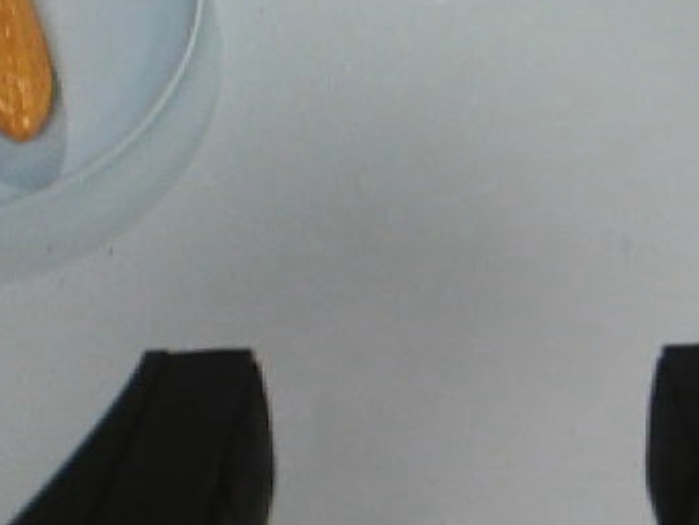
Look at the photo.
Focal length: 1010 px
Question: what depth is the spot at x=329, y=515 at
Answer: 37.7cm

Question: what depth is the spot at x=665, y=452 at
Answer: 10.4cm

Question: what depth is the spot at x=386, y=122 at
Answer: 40.7cm

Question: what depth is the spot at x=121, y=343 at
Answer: 39.5cm

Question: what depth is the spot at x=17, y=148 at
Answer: 41.5cm

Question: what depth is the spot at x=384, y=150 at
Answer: 40.4cm

